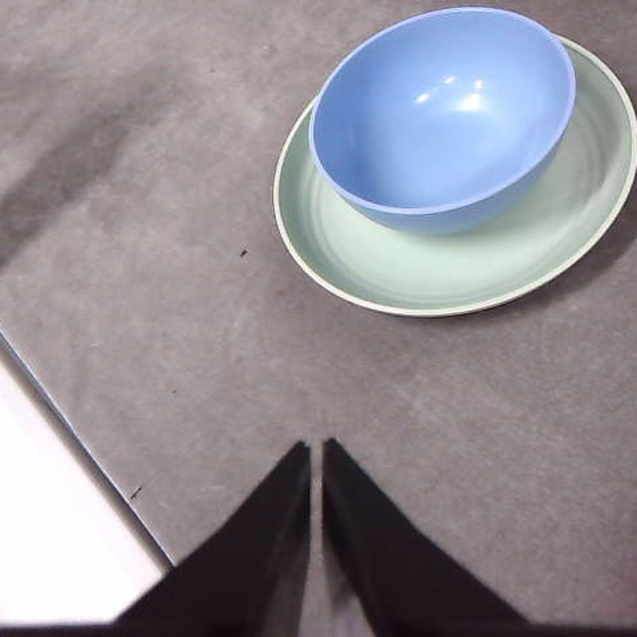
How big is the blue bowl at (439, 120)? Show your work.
Real size ≈ 13.4 cm
Edges: (354, 206), (536, 24)
Apparent size = sqrt((536 - 354)^2 + (206 - 24)^2) = 257 px
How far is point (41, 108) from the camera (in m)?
0.529
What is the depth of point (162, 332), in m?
0.378
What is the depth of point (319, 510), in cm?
29.8
